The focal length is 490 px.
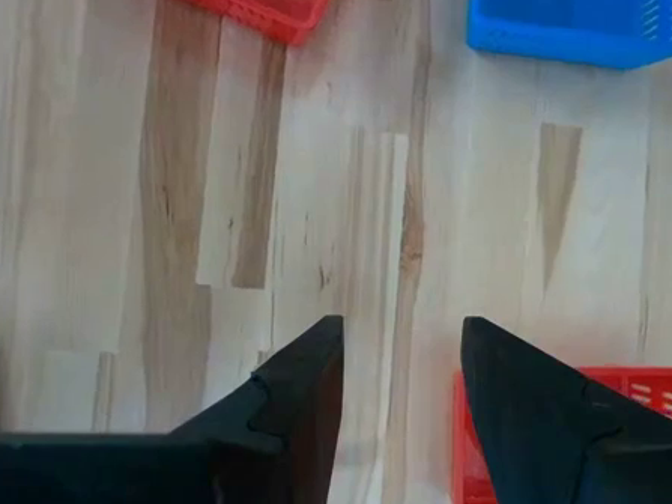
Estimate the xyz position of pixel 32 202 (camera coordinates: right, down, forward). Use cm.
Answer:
(-19.5, -3.2, 32.4)

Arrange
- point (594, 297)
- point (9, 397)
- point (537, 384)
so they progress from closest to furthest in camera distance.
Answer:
point (537, 384) → point (9, 397) → point (594, 297)

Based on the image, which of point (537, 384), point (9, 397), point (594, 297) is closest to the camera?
point (537, 384)

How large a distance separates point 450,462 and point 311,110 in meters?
0.260

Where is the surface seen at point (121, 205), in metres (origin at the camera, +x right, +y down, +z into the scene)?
(-0.140, -0.030, 0.326)

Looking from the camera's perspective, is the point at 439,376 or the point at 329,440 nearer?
the point at 329,440

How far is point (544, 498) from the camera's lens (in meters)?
0.068

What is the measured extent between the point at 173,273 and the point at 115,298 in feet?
0.132

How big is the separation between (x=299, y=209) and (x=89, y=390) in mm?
178

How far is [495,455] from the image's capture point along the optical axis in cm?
8.5

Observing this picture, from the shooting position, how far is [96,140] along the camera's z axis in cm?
32.8

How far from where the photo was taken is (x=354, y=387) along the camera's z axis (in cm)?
32.7

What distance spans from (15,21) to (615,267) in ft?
1.451

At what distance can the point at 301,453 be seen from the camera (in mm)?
64

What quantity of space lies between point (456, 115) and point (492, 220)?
0.079m

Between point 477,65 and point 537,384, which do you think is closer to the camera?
point 537,384

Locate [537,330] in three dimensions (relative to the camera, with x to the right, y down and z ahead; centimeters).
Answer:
(14.3, 5.5, 33.6)

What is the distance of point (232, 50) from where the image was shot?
0.335m

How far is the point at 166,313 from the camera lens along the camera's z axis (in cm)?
32.4

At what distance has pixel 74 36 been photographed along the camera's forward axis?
1.085 ft

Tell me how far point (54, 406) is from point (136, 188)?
0.148 metres

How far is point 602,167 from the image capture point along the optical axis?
34.3 cm

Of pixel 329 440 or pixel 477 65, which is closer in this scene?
pixel 329 440
